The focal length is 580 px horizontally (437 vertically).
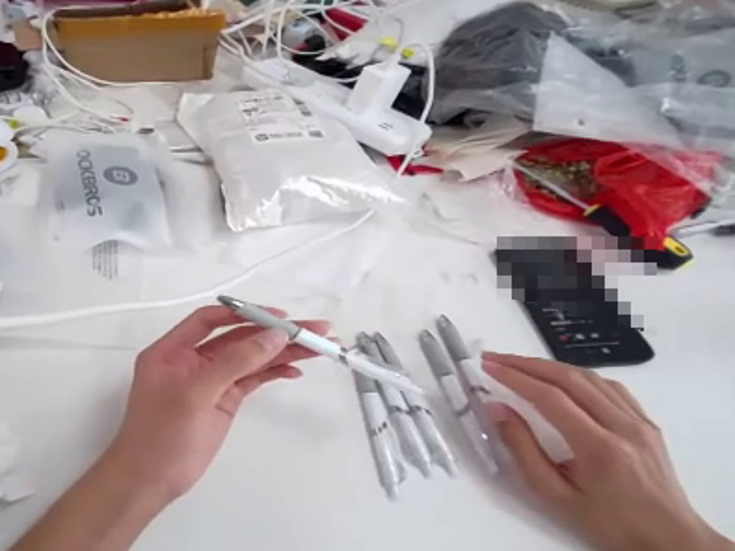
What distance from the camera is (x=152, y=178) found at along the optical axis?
512mm

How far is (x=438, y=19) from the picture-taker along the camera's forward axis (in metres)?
0.757

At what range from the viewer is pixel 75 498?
0.910 feet

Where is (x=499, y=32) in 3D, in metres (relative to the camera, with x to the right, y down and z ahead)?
(0.129, -0.336, 0.670)

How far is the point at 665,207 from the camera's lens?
23.00 inches

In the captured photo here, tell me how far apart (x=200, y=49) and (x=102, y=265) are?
0.399 m

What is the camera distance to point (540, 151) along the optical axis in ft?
2.238

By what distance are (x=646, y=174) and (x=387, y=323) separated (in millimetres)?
324

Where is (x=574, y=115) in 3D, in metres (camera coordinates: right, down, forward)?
(0.199, -0.211, 0.654)

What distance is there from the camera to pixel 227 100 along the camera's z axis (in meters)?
0.611

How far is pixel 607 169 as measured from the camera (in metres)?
0.627

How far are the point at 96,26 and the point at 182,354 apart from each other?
0.529 metres

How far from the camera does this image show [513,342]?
0.517 metres

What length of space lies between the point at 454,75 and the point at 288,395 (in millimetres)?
483

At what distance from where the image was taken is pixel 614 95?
66.9cm

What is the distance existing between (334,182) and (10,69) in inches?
16.08

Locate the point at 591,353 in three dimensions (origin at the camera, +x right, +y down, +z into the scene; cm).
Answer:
(17.4, 8.5, 51.8)
